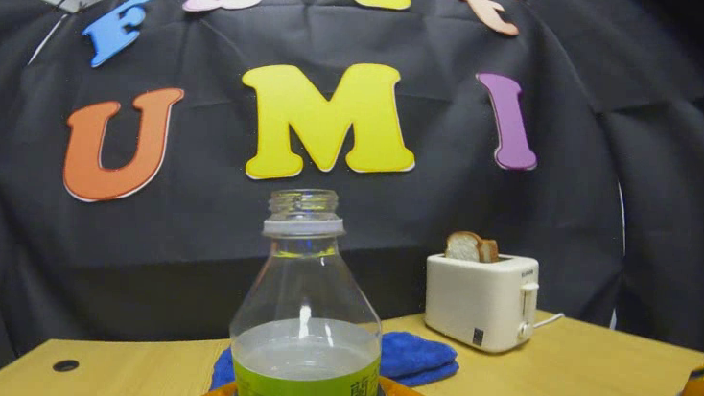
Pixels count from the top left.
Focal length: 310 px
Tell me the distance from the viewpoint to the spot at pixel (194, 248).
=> Its depth is about 47.2 cm.
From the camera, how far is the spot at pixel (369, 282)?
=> 55.7 cm.
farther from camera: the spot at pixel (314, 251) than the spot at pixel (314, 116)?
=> No.
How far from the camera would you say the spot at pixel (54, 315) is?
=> 36.4 cm.
